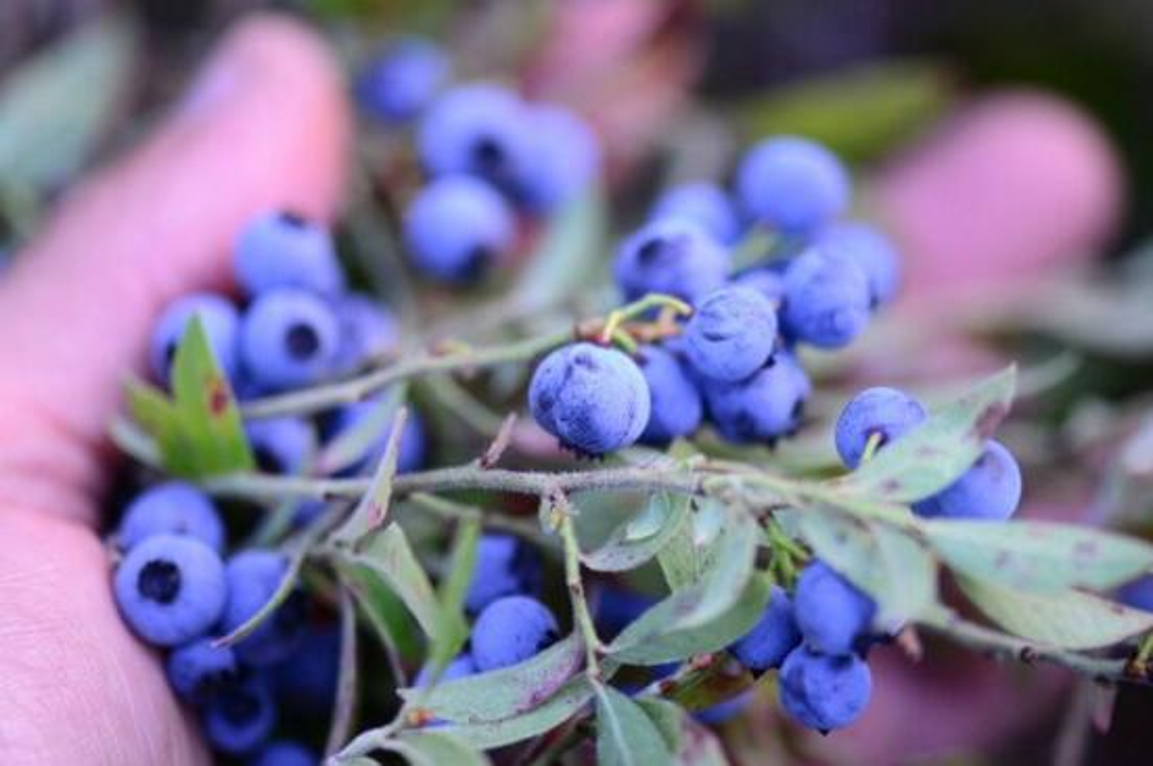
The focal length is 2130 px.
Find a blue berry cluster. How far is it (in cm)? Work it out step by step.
Pixel: (727, 310)
Edges: (572, 448), (848, 197)
Size in pixels = √((848 − 572)² + (448 − 197)²) = 373 px
Real size ≈ 2.6 cm
Depth = focal length × real size ÷ size in pixels = 2130 × 2.6 ÷ 373 = 14.8 cm
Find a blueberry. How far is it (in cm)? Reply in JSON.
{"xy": [591, 398], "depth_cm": 13.3}
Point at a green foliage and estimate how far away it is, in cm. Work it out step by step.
Pixel: (193, 413)
Edges: (189, 323), (210, 476)
Size in pixels = √((210 − 189)² + (476 − 323)²) = 154 px
Real size ≈ 1.1 cm
Depth = focal length × real size ÷ size in pixels = 2130 × 1.1 ÷ 154 = 15.2 cm
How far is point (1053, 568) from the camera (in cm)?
11.9
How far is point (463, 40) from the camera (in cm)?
22.3
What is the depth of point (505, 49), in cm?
21.9
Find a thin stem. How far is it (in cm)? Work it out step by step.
Pixel: (398, 371)
Edges: (243, 413), (570, 333)
Size in pixels = √((570 − 243)² + (413 − 333)²) = 337 px
Real size ≈ 2.4 cm
Depth = focal length × real size ÷ size in pixels = 2130 × 2.4 ÷ 337 = 15.2 cm
